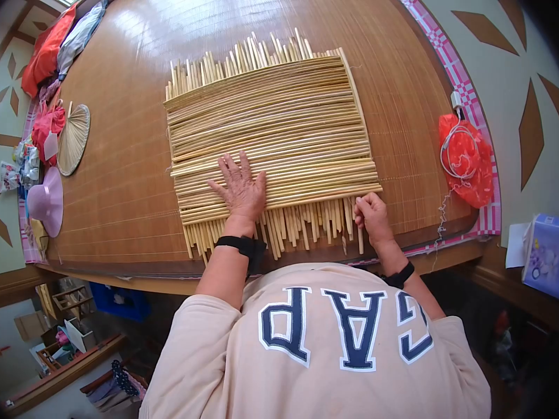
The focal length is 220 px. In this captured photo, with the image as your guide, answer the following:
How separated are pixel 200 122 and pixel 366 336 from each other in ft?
1.78

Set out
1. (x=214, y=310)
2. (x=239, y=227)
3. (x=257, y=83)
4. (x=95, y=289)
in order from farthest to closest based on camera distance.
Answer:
(x=95, y=289)
(x=257, y=83)
(x=239, y=227)
(x=214, y=310)

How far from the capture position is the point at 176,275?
530 mm

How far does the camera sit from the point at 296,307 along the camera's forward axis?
21.6cm

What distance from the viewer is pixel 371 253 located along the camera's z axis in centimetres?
48.5

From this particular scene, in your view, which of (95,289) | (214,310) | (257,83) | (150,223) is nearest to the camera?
(214,310)

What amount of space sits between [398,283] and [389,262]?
4.6 cm

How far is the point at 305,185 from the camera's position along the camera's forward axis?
0.47 metres

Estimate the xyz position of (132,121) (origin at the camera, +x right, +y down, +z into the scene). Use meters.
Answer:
(-0.467, -0.287, 0.530)

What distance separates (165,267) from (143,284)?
12.3cm

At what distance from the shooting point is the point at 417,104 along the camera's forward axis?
1.476 feet

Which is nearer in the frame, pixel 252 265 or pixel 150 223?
pixel 252 265

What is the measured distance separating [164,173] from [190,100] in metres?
0.22

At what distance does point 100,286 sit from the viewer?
51.89 inches

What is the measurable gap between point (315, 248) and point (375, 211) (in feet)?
0.56

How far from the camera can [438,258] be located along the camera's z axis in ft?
1.53

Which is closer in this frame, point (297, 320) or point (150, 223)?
point (297, 320)

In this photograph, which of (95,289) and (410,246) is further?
(95,289)

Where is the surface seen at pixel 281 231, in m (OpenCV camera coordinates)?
(0.005, 0.051, 0.489)

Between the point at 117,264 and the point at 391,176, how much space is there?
877 millimetres

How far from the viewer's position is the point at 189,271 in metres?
0.52

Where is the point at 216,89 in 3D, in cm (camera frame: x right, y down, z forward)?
(-15.7, -31.2, 47.8)

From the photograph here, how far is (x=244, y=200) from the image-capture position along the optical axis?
44.8cm
